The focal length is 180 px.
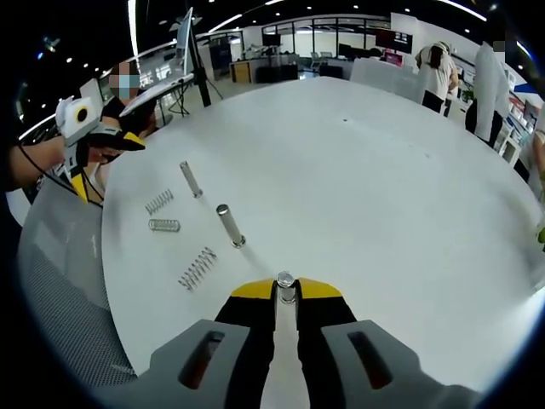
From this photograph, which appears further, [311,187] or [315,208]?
[311,187]

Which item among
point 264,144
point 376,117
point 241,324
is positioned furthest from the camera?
point 376,117

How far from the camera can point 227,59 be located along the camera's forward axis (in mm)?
3964

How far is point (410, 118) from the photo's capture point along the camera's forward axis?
447 mm

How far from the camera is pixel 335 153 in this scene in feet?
0.97

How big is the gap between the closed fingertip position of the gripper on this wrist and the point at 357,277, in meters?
0.08

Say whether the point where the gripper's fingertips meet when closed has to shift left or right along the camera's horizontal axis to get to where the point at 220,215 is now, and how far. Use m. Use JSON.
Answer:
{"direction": "left", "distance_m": 0.055}

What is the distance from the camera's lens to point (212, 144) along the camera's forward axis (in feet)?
1.17

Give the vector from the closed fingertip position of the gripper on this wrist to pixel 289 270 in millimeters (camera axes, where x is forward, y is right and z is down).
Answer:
(43, 5, 6)

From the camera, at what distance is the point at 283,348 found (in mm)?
117

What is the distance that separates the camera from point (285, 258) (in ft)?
0.58

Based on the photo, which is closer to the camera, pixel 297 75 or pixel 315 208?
pixel 315 208

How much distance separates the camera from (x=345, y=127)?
369 mm

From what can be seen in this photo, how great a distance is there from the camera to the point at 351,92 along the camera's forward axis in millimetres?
618

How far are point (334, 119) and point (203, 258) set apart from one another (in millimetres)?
409

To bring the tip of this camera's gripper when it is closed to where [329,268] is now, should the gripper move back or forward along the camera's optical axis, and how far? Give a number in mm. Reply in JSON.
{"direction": "forward", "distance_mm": 40}

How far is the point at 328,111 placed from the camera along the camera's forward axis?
446 mm

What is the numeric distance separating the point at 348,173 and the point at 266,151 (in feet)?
0.48

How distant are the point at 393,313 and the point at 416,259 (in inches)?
2.80

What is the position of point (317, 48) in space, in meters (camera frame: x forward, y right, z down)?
(3.640, 1.055, -4.330)

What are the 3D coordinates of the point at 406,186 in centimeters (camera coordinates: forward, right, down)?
(23.3, 19.9, -2.4)

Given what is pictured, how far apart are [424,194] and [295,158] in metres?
0.22

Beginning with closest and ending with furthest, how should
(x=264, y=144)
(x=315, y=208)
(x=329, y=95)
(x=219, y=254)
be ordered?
(x=219, y=254)
(x=315, y=208)
(x=264, y=144)
(x=329, y=95)

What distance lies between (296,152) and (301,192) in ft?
0.32

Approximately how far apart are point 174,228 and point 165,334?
135 mm

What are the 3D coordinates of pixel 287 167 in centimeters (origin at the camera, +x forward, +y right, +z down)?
(27.8, 1.2, -5.3)

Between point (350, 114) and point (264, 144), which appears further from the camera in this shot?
point (350, 114)
